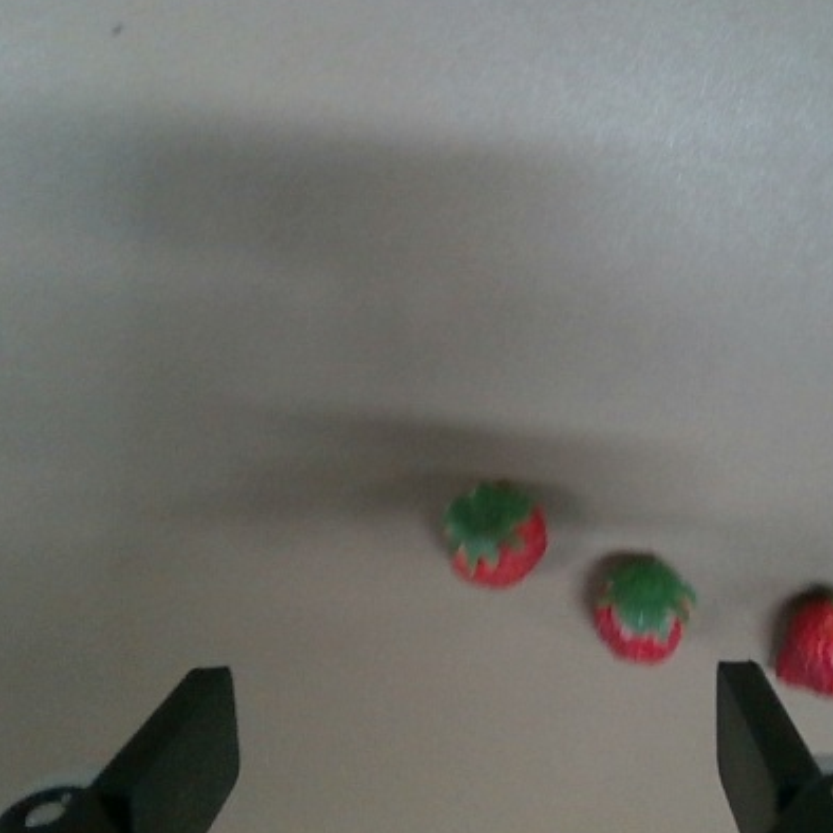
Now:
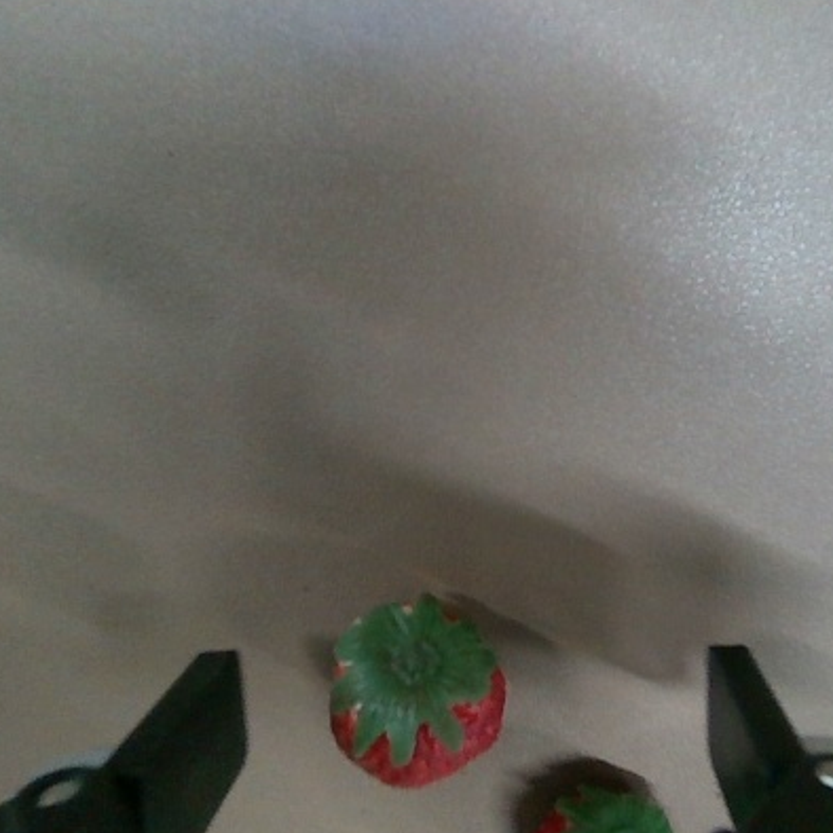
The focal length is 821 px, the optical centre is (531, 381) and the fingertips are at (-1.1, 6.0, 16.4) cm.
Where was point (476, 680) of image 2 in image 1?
[521, 512]
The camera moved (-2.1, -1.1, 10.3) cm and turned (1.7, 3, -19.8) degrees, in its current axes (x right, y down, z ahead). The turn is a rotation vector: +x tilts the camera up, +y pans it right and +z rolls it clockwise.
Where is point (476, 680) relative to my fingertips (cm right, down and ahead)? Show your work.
In image 1: (521, 512)
Lens distortion: small
Corrected for the turn = (521, 512) rotated by (-1.7, -3, 19.8) degrees = (430, 518)
Disparity in y = 518 - 680 = -162 px
Pixels from centre = 518 - 381 = 137 px
Depth = (focal length * move down - pixels from centre * move ahead) / disparity = (821 * (-1.1) - 137 * 10.3) / (-162) = (-903.1 - 1411.1) / (-162) = -2314.2 / (-162) = 14.3 cm
Right of the camera = (x - centre x) * depth / focal length = (476 - 531) * 14.3 / 821 = -1.0 cm
Down from the camera = (y - centre y) * depth / focal length = (680 - 381) * 14.3 / 821 = 5.2 cm
From the fingertips = (right, down, depth) - fingertips = (-1.0, 5.2, 14.3) - (-1.1, 6.0, 16.4) = (0.1, -0.8, -2.1) cm
Between the fingers? yes
